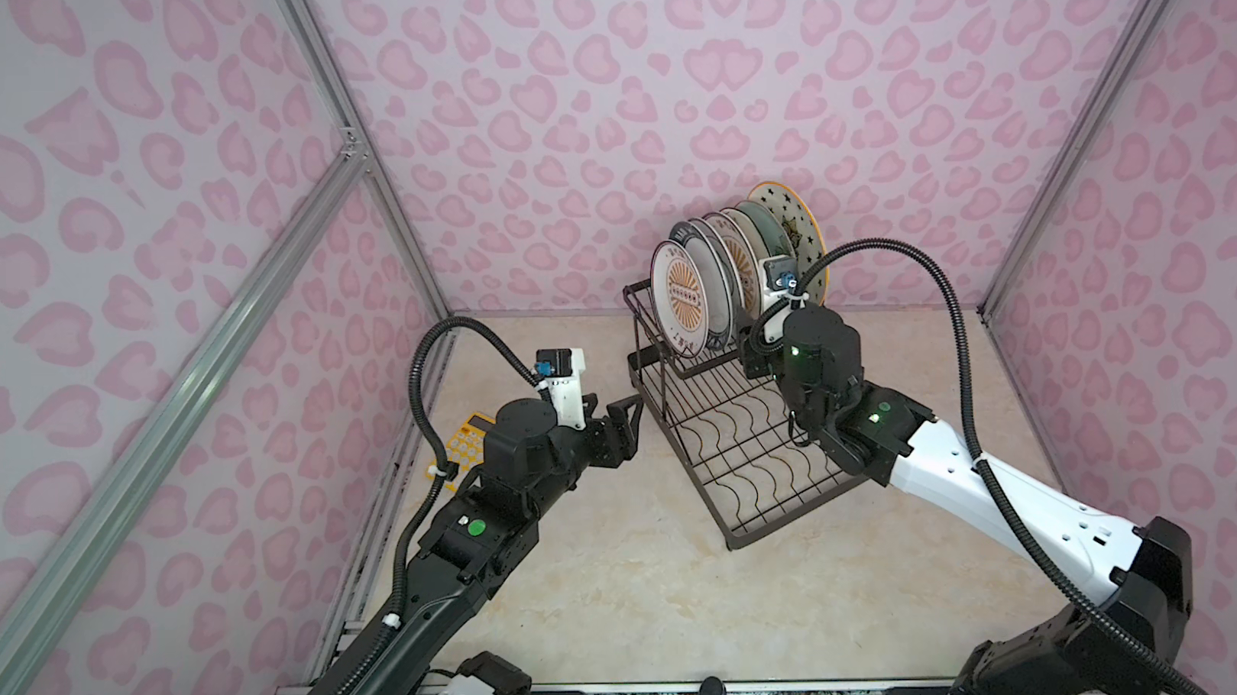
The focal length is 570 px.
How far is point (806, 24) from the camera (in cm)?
84.6
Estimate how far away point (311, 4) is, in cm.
80.8
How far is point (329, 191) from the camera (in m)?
0.853
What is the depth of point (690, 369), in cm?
82.1
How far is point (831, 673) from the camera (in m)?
0.792
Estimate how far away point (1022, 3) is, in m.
0.819
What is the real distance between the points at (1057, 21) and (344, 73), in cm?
107.2
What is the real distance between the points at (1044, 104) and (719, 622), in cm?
96.4
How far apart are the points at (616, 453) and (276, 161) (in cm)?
63.2
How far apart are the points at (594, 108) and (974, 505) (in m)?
0.805
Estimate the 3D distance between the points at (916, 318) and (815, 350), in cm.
80.0
